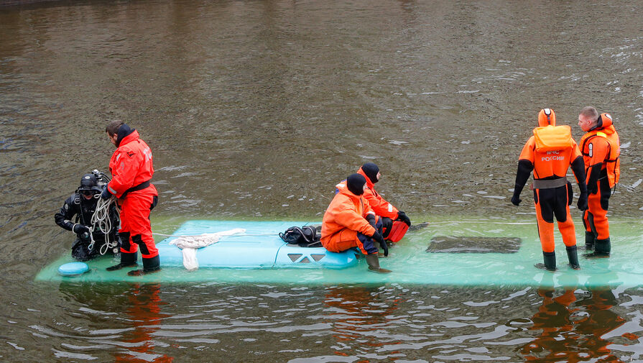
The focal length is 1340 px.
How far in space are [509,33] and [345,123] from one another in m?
20.0

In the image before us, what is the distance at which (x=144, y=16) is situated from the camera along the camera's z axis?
65.4 m

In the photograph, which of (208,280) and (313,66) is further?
(313,66)

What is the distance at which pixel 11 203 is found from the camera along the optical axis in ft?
74.7

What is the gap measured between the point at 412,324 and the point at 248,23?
4548cm

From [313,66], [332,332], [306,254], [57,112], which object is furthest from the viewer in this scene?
[313,66]

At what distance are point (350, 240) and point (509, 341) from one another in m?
3.39

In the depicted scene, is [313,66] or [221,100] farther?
[313,66]

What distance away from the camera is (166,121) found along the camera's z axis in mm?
32625

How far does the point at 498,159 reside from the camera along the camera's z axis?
84.9 feet

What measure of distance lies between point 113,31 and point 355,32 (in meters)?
11.5

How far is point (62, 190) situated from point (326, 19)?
35.9m

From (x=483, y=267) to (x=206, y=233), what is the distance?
430 cm

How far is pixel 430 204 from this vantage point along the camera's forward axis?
21.8 m

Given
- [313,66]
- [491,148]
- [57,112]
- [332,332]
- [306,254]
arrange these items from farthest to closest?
[313,66]
[57,112]
[491,148]
[306,254]
[332,332]

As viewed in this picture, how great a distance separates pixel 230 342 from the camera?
13.9 m

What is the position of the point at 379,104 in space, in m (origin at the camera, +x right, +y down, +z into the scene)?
(1.48, -1.95, 33.97)

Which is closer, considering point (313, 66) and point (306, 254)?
point (306, 254)

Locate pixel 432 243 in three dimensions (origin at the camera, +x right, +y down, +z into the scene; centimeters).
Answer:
(147, 82, 1772)

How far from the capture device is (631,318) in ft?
45.0

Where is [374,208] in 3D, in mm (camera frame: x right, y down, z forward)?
(685, 352, 17234)

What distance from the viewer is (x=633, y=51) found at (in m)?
41.8

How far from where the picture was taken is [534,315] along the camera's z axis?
1417cm
